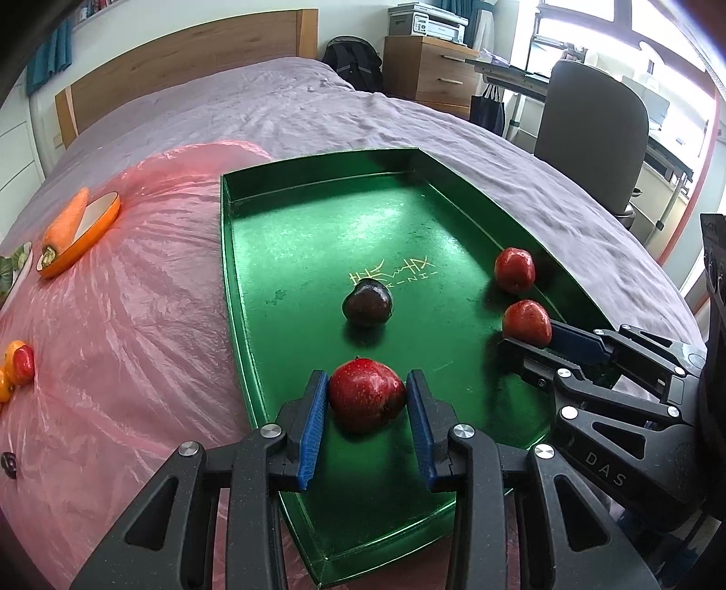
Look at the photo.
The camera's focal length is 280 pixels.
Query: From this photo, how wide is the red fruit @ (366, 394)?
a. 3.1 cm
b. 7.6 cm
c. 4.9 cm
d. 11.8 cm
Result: a
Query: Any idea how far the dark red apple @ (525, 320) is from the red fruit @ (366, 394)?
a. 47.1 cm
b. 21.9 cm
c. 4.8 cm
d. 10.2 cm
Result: d
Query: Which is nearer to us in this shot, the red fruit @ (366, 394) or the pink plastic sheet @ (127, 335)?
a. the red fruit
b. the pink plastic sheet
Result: a
